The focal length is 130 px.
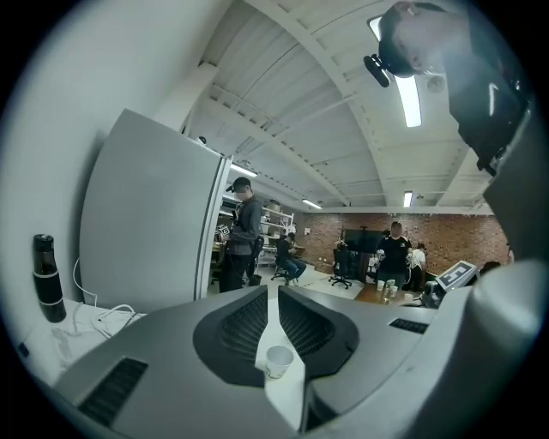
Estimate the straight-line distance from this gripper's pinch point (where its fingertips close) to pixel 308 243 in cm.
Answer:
500.0

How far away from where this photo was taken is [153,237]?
0.40 meters

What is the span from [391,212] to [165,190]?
530.2 centimetres

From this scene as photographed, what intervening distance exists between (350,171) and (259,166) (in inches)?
94.30

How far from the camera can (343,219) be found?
4351mm

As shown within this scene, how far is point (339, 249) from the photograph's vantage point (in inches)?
139.67

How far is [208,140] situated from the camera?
2.50 metres

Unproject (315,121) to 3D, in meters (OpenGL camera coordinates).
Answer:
(0.637, 1.536, -1.691)

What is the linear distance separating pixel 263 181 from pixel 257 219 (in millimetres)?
3041

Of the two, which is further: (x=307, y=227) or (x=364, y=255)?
(x=307, y=227)

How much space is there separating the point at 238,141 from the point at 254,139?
0.37 metres

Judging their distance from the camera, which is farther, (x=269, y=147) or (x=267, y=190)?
(x=267, y=190)

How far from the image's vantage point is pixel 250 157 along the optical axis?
304.5 centimetres

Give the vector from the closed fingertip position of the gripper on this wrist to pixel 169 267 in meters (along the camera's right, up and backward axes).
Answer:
(-0.450, -0.152, -0.331)

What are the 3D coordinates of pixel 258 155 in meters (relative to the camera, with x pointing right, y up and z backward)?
(-0.380, 1.546, -2.932)

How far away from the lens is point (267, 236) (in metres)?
3.98

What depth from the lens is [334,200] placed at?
4466 millimetres

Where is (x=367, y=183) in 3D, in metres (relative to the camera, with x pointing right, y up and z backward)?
(2.583, 0.989, -3.081)

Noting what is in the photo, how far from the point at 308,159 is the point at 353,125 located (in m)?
1.30

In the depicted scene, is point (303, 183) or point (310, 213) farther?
point (310, 213)

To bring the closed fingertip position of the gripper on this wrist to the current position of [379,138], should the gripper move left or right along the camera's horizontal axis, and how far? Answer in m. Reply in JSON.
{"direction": "right", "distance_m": 1.725}

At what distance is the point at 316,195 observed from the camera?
15.046ft

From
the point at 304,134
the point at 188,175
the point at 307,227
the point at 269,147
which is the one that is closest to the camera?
the point at 188,175

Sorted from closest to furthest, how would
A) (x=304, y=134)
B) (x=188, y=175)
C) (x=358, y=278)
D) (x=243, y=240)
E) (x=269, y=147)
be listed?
1. (x=188, y=175)
2. (x=243, y=240)
3. (x=304, y=134)
4. (x=269, y=147)
5. (x=358, y=278)

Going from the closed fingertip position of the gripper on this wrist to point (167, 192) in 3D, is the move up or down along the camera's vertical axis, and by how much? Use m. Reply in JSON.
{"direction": "up", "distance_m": 0.161}

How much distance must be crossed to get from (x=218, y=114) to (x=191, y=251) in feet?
7.20

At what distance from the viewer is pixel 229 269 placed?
47.94 inches
